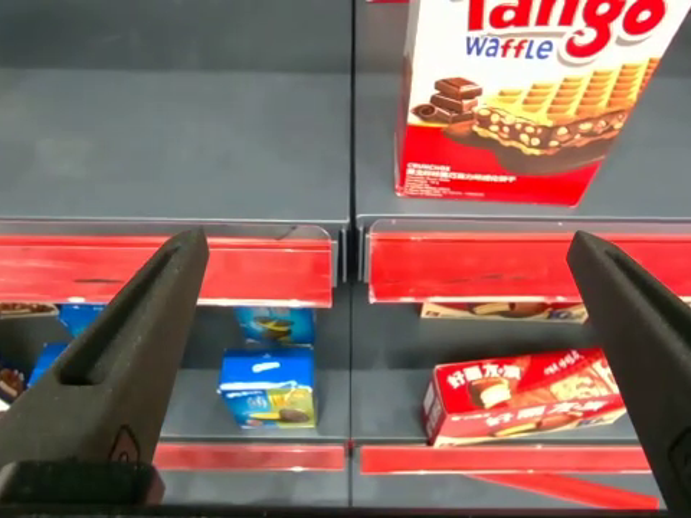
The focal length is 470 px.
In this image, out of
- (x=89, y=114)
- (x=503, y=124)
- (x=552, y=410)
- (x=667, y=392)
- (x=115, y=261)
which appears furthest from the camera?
(x=552, y=410)

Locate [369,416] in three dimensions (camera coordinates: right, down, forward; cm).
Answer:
(2.9, 19.0, 56.6)

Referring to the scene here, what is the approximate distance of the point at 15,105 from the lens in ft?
1.020

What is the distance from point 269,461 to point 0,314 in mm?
405

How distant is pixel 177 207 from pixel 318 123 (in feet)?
0.329

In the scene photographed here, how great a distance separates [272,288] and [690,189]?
0.236 meters

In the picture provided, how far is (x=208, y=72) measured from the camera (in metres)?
0.327

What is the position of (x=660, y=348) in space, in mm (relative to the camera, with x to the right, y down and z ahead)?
(60, 17, 87)

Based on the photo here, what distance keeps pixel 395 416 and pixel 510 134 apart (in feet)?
1.418

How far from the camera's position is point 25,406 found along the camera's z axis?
0.073m

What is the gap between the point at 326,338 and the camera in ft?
2.049

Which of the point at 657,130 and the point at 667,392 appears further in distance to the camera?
the point at 657,130

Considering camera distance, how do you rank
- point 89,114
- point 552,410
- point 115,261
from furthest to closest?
point 552,410 → point 89,114 → point 115,261

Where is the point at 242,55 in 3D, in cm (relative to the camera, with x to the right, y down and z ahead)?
(-7.4, -14.7, 33.9)

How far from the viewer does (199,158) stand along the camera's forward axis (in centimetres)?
27.5

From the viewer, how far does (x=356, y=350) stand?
61.4cm

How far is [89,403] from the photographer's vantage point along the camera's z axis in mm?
74

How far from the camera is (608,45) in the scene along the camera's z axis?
17.2 cm

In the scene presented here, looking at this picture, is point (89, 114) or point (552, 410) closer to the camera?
point (89, 114)

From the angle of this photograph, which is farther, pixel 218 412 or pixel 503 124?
pixel 218 412

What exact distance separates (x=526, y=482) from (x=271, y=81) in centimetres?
60.8

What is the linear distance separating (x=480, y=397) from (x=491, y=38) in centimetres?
39.8

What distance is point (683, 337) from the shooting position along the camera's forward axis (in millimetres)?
88
